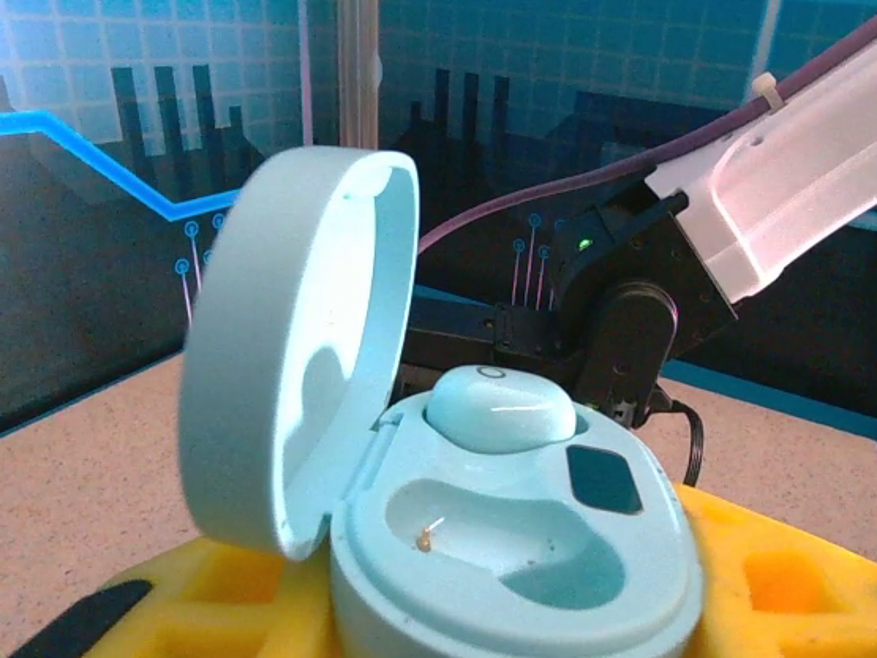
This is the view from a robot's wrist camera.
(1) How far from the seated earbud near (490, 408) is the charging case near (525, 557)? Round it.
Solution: 1 in.
